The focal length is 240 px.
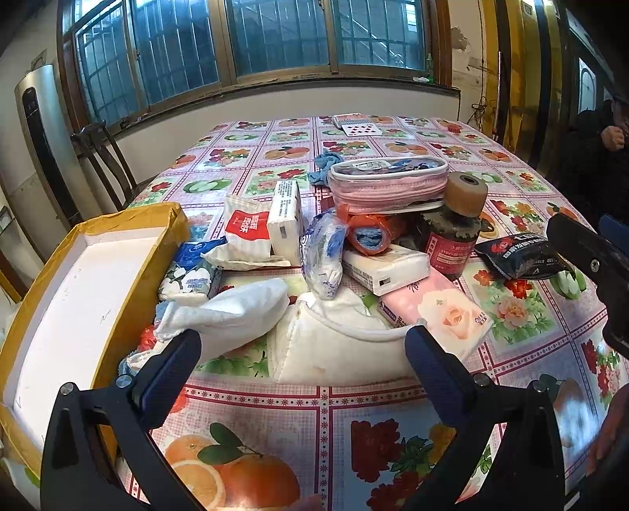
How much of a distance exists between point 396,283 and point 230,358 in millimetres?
128

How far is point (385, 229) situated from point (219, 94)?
1.436 metres

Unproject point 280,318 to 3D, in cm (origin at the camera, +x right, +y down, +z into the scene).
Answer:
(-1.5, 4.2, 16.2)

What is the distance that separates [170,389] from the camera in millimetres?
70

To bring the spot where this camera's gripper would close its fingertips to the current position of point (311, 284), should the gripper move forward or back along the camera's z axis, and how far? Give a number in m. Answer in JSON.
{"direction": "forward", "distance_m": 0.040}

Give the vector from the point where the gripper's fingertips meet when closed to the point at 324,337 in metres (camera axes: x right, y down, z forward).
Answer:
(0.013, 0.013, 0.009)

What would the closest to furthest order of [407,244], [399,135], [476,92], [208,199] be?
[407,244] < [208,199] < [399,135] < [476,92]

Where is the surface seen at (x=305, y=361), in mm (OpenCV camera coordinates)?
(2, 63, 137)

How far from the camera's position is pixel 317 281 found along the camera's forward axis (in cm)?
16.2

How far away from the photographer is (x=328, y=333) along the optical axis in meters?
0.141

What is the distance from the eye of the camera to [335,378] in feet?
0.445

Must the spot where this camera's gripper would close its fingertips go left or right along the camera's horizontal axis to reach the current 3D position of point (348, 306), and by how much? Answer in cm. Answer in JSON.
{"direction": "right", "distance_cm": 3.2}

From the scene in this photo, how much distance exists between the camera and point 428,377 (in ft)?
0.261

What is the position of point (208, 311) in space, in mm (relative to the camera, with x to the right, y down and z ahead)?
(-45, 26, 109)

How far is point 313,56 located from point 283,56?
188mm

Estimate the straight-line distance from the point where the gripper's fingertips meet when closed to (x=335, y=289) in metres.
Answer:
0.041

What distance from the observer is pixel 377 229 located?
6.61 inches

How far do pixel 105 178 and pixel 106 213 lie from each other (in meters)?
1.095

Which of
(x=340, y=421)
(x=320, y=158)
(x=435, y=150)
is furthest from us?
(x=435, y=150)

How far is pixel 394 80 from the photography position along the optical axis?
1.034 meters

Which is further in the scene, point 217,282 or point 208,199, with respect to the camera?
point 208,199

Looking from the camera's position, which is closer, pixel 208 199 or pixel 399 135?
pixel 208 199

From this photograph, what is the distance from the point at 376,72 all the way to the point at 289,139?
112.4 centimetres

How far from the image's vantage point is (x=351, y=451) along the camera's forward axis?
105 millimetres

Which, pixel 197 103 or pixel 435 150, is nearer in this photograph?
pixel 435 150

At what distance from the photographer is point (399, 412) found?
118 mm

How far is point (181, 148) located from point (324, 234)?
5.156 ft
